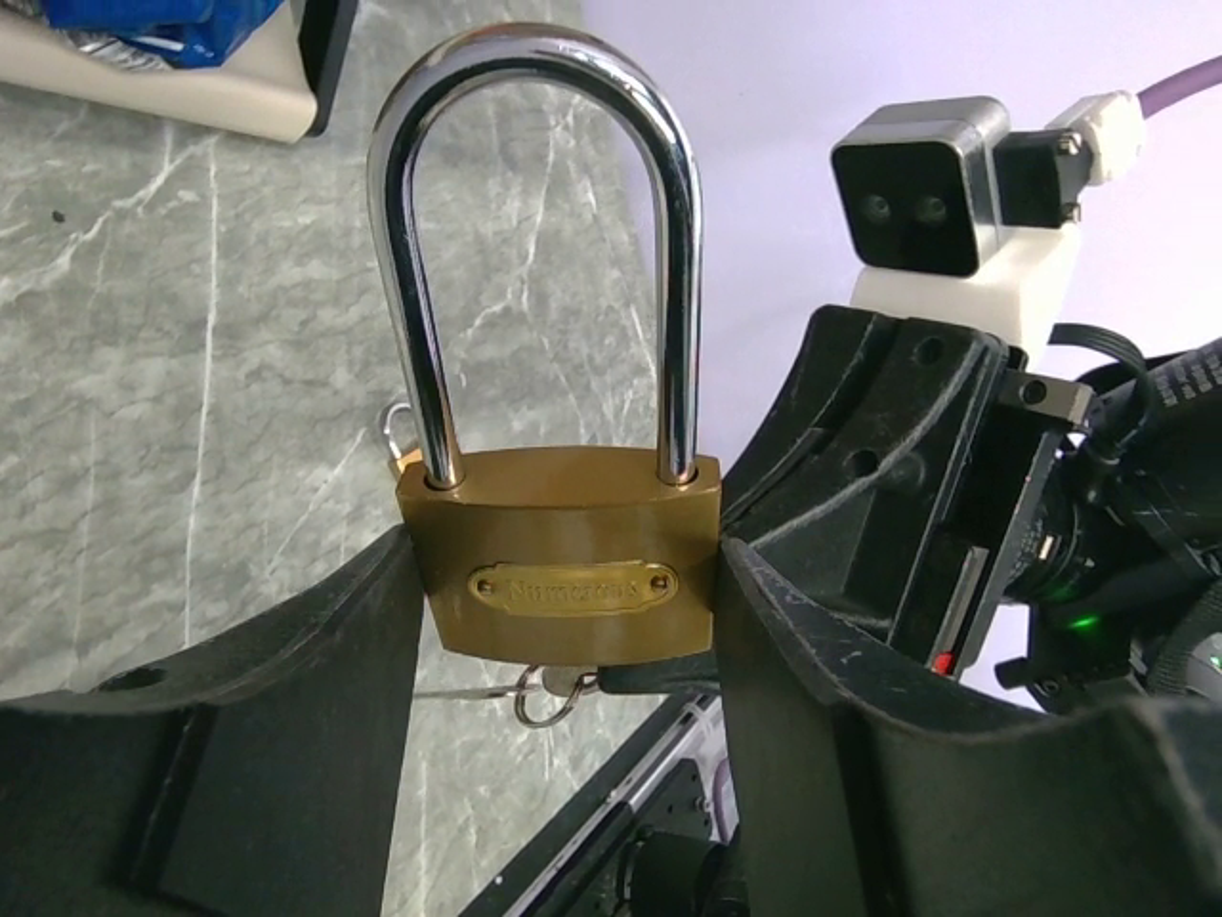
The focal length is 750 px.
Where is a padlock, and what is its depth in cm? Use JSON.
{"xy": [566, 554], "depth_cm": 12.9}
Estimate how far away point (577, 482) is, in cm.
13.1
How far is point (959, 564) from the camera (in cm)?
18.2
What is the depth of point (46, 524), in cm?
27.6
